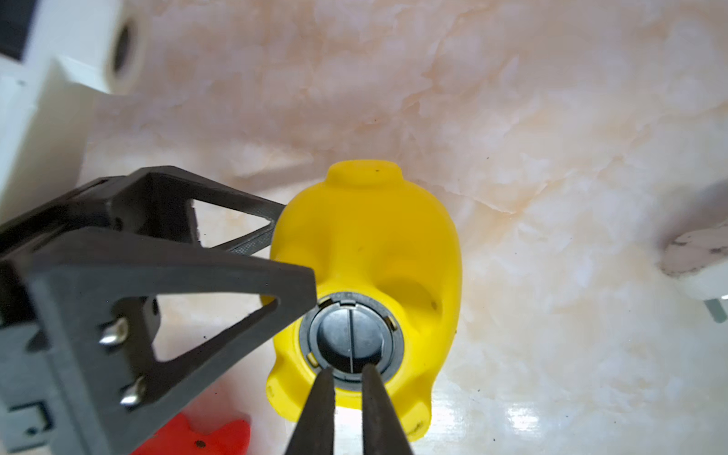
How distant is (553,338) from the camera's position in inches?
8.51

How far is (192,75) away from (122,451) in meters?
0.23

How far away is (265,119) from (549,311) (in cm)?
23.8

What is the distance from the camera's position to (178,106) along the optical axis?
0.778 ft

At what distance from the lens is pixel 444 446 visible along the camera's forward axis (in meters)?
0.23

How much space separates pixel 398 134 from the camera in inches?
8.58

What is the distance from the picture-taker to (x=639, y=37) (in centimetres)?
19.5

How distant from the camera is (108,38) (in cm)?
9.7

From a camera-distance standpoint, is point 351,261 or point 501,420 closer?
point 351,261

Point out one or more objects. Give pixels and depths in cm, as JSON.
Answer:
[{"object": "tabletop", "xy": [520, 417], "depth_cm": 22.3}]

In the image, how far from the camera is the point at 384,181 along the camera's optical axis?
144mm

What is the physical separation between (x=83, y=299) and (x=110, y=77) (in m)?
0.07

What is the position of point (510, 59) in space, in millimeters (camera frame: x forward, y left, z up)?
(205, -96, 104)

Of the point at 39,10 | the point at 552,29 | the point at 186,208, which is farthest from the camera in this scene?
the point at 552,29

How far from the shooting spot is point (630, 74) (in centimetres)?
19.7

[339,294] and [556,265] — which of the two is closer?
[339,294]

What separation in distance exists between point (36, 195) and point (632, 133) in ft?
1.01

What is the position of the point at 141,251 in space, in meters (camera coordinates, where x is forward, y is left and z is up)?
(0.092, 0.070, -0.007)
